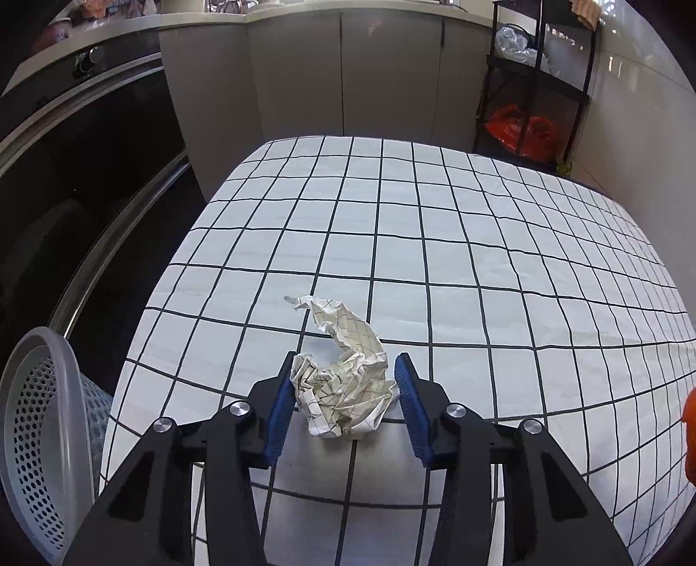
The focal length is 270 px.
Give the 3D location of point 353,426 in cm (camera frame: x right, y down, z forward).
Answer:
(0.2, 5.3, 9.6)

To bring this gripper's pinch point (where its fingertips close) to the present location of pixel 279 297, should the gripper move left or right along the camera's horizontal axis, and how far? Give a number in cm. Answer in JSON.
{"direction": "left", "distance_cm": 4.7}

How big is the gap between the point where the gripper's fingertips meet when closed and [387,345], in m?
0.033

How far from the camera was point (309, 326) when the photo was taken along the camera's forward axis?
163mm

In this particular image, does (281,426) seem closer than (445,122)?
Yes

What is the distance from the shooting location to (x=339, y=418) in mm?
97

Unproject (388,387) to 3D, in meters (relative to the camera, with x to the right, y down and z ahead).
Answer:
(0.016, 0.040, 0.106)

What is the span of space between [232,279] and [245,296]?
0.072 feet

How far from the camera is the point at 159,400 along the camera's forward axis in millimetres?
128

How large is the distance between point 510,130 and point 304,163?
26.53 inches

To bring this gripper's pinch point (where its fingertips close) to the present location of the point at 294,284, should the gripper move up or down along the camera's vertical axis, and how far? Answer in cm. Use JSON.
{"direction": "up", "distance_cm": 3.9}

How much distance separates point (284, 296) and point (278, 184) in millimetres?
155

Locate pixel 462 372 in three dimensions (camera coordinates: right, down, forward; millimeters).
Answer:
(67, 47, 141)

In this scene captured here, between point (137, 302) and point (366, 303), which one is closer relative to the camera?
point (366, 303)

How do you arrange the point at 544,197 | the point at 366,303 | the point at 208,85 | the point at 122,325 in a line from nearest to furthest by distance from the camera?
the point at 366,303
the point at 544,197
the point at 122,325
the point at 208,85

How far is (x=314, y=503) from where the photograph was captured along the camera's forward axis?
10.0 cm

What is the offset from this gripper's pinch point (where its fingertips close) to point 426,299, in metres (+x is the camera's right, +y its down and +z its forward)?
(0.052, -0.029, 0.043)

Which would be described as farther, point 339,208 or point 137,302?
point 137,302

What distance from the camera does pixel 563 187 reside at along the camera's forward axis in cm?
28.0

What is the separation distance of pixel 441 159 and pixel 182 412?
364 mm

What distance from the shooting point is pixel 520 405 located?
0.125m

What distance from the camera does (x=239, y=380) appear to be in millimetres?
141

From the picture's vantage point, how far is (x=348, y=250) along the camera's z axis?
0.665 feet

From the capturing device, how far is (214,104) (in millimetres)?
585

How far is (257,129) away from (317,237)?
3.254 ft

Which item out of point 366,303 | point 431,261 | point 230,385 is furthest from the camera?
point 431,261

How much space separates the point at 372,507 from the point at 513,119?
0.902 m
